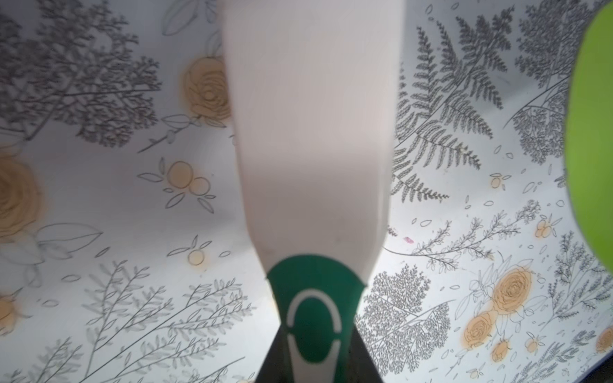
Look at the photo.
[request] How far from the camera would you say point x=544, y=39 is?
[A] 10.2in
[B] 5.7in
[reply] [B]
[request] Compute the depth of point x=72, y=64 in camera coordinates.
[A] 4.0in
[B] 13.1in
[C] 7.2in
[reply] [A]
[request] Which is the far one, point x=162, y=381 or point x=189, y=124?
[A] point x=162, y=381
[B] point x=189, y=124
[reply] [A]
